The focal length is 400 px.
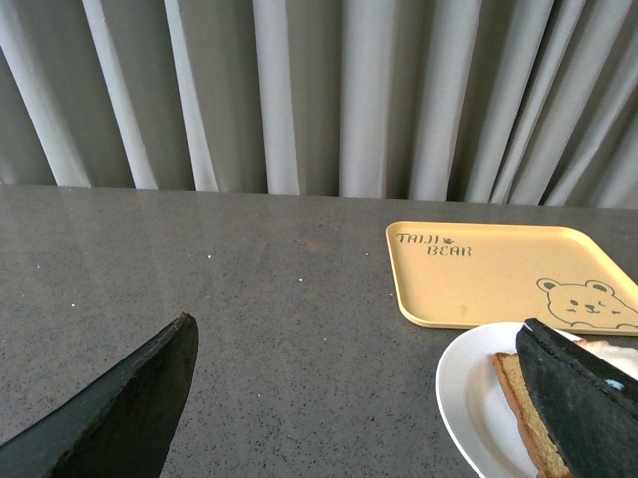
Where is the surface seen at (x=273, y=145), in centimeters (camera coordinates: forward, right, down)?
(67.9, -7.7, -16.8)

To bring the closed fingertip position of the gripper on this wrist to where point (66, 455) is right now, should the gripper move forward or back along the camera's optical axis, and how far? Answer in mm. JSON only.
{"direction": "back", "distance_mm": 44}

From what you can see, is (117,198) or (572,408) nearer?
(572,408)

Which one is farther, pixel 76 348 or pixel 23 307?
pixel 23 307

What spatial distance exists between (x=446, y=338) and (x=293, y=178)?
1.305ft

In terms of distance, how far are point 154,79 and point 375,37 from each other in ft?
1.204

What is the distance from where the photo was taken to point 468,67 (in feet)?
1.888

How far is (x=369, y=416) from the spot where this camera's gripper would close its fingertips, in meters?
0.282

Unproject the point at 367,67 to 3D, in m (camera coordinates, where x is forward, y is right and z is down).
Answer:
(0.590, 0.072, -0.263)

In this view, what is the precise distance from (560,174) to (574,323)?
34.7 centimetres

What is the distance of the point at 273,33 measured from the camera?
56.8 centimetres

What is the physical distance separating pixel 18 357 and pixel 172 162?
0.438m

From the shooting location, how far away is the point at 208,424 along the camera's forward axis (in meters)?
0.339

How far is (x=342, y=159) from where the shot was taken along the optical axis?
0.704 metres

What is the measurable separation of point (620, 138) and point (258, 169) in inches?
24.12

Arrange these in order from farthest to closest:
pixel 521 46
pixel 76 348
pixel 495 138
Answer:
1. pixel 495 138
2. pixel 521 46
3. pixel 76 348

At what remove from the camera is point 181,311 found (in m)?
0.466

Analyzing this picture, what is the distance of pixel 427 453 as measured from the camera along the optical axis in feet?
1.053

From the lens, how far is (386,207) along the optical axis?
0.705 meters

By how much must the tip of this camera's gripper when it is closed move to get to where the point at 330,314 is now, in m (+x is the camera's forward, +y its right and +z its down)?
(0.361, 0.005, 0.060)

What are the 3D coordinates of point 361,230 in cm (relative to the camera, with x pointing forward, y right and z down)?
(63.2, 6.7, -2.2)

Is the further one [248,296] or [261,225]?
[261,225]

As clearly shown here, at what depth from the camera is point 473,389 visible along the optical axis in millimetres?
360

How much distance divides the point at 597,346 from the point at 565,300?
106mm

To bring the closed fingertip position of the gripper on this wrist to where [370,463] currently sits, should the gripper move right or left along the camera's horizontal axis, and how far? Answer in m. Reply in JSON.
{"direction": "right", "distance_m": 0.032}

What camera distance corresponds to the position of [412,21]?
572 mm

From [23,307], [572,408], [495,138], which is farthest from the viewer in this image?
[495,138]
